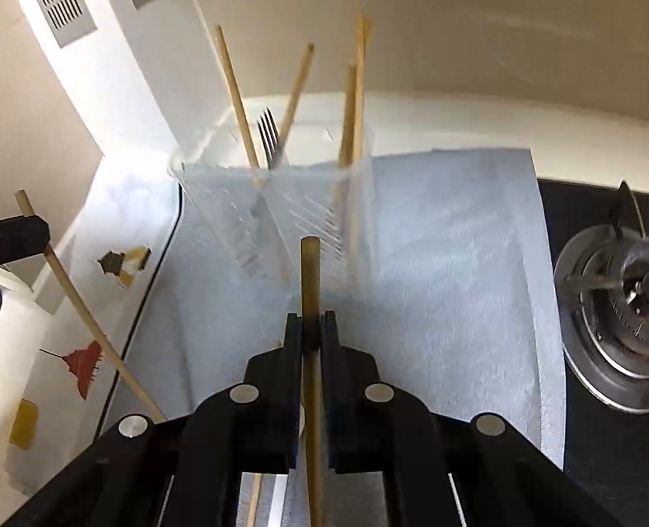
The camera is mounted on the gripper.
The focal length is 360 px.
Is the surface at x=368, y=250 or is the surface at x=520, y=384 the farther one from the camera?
The surface at x=368, y=250.
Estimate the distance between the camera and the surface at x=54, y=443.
About 267 mm.
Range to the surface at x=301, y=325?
About 117 mm.
